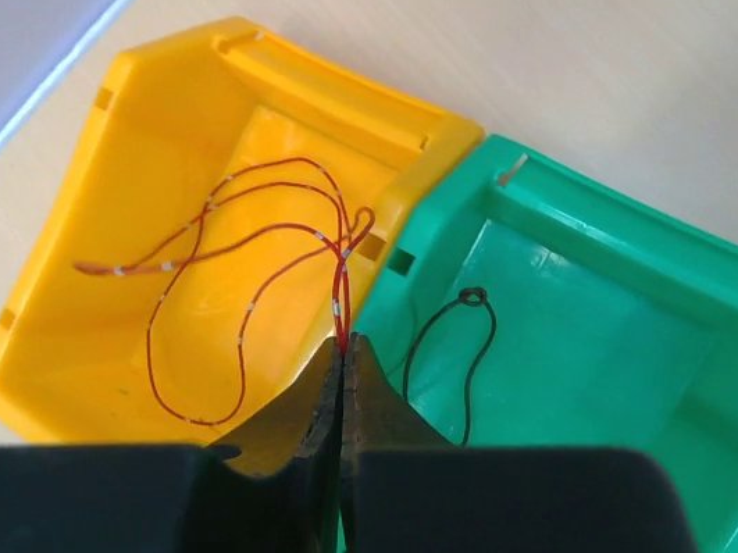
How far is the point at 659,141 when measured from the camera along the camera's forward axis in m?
0.218

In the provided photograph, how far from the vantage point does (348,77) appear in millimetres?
214

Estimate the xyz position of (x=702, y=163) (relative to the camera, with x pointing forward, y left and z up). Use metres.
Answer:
(0.213, -0.130, 0.044)

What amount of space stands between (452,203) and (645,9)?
0.131 metres

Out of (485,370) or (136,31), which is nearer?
(485,370)

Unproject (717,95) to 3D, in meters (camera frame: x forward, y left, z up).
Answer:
(0.213, -0.136, 0.071)

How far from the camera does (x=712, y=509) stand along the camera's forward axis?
0.511ft

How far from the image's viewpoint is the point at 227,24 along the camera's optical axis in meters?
0.221

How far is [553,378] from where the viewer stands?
0.732ft

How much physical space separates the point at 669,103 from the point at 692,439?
12.9 centimetres

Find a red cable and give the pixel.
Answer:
[341, 292]

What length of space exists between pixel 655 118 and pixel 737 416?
0.117 meters

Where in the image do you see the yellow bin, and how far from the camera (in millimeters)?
(66, 241), 196 millimeters

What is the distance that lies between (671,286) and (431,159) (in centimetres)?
9.3

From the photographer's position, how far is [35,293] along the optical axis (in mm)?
195

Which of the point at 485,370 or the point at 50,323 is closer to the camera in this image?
the point at 50,323

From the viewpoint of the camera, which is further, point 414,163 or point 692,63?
point 692,63

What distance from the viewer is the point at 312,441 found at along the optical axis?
0.079 meters

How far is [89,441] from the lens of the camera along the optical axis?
200mm
